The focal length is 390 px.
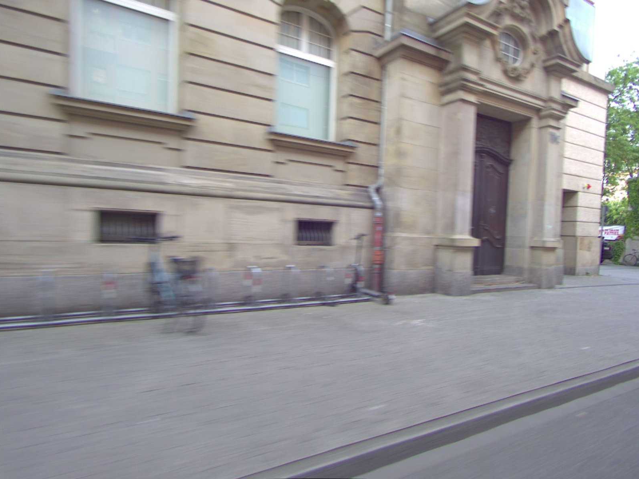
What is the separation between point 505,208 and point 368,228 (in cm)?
475

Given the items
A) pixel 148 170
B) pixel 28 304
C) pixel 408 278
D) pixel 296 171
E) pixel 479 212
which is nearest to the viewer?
pixel 28 304

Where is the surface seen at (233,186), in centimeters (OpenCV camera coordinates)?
(-153, -91, 701)

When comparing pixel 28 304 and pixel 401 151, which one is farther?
pixel 401 151

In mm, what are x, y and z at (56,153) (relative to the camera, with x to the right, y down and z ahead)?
(-3839, -1204, 5763)

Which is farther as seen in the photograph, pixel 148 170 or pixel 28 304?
pixel 148 170

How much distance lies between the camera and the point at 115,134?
6207mm

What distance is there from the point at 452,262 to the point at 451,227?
733 millimetres

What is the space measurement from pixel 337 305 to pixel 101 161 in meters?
4.36

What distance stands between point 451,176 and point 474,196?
212 cm

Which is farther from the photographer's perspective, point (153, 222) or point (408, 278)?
point (408, 278)

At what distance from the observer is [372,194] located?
8.48 metres

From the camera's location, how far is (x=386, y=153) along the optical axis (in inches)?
335

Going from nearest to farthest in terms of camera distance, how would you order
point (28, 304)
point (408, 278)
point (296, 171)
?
point (28, 304), point (296, 171), point (408, 278)

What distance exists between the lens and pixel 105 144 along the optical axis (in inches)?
243

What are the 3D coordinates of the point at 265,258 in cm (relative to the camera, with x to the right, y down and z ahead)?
(-100, 34, 727)

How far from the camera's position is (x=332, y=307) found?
6713mm

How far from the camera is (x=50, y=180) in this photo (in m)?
5.57

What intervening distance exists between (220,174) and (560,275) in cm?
1214

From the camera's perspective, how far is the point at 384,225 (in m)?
8.54

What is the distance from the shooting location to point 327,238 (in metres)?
8.11

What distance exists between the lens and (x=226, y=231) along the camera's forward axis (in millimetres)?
6884

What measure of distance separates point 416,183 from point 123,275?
603cm
